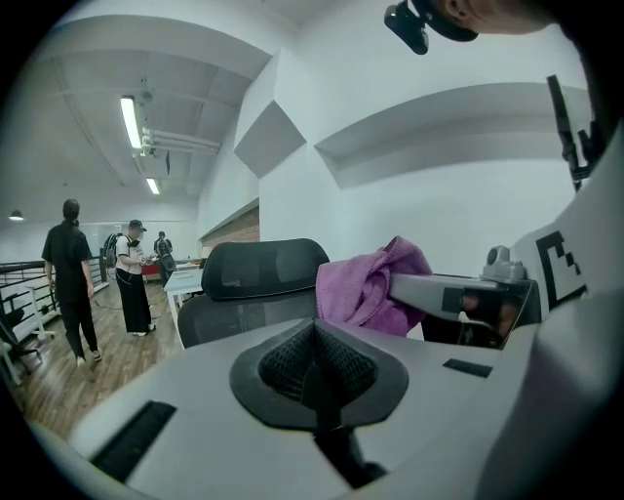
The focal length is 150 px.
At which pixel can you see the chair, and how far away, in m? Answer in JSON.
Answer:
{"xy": [264, 274], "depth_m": 0.425}

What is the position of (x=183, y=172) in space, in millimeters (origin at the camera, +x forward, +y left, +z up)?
(2794, 3230, 1907)

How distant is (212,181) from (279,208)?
2566mm

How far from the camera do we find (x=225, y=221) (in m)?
1.67

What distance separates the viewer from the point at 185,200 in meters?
3.74

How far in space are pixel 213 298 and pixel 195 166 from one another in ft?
13.09

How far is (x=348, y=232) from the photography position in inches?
24.31

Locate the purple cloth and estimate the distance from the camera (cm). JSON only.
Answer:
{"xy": [366, 288], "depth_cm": 13.7}

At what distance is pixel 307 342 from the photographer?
94 millimetres

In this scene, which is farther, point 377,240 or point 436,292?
point 377,240

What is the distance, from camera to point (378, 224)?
0.52 m

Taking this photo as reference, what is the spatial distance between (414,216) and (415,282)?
421 mm

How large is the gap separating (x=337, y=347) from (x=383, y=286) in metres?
0.08

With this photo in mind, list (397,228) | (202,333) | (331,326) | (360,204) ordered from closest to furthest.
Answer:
(331,326), (202,333), (397,228), (360,204)

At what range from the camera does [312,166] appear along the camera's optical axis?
51.0 cm

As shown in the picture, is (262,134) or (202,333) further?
(262,134)

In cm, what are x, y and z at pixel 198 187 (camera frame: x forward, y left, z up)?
(359.7, 337.9, 181.3)

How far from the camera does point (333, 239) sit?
0.59 m

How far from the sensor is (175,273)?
1.68 metres
